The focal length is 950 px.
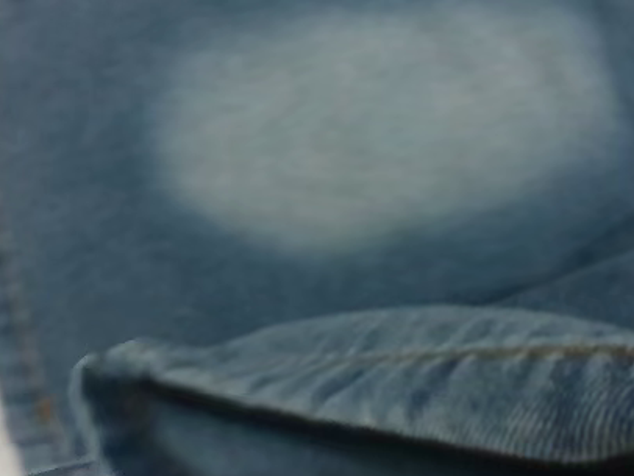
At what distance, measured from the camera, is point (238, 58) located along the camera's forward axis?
0.372 metres

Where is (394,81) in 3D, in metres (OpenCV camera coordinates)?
(0.029, -0.059, 0.362)

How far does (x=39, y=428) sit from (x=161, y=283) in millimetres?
65

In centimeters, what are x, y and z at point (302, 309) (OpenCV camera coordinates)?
(-0.5, 2.6, 33.8)

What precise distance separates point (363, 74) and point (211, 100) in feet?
0.190

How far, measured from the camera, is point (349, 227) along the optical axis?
1.133 feet

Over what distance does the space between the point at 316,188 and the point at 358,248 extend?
28 mm

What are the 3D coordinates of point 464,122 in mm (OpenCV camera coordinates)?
(54, -43, 353)

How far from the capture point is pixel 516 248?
338 mm

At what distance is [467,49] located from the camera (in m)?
0.363

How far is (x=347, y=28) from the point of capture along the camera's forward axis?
372mm

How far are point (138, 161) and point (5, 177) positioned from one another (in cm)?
5.0

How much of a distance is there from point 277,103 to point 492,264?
10.1 cm

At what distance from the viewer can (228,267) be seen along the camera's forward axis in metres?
0.344

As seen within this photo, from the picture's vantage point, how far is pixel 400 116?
35.7 cm

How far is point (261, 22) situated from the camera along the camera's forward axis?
37.8 centimetres

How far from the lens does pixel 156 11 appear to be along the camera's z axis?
1.257ft

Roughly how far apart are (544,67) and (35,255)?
0.199 meters
